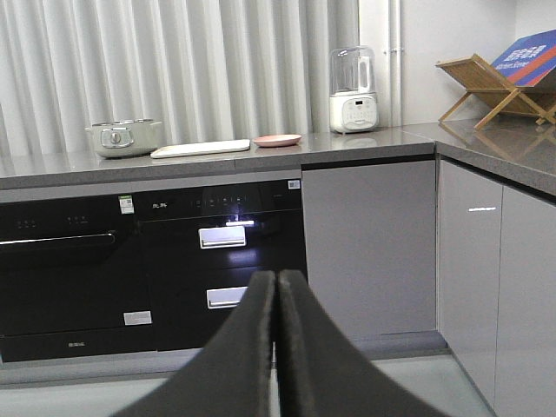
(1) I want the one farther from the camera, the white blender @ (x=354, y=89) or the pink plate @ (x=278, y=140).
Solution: The white blender.
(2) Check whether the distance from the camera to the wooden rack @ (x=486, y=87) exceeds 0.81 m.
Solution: Yes.
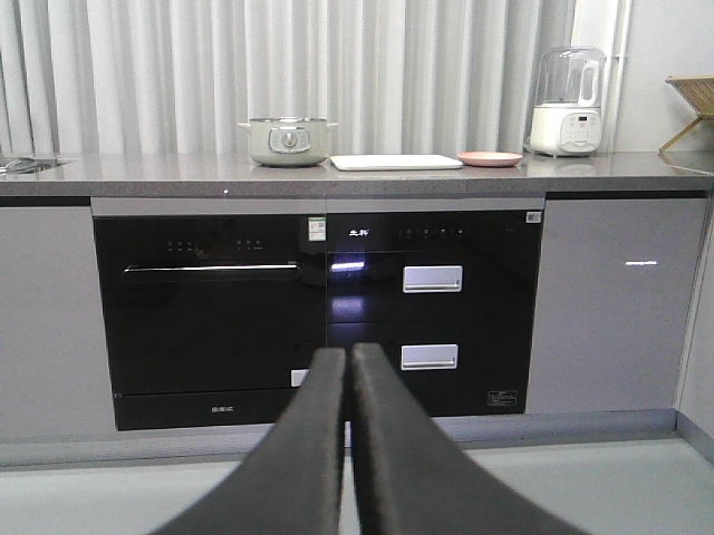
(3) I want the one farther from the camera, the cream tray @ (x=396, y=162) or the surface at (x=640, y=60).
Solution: The surface at (x=640, y=60).
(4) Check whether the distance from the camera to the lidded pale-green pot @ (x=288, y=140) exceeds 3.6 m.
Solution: No.
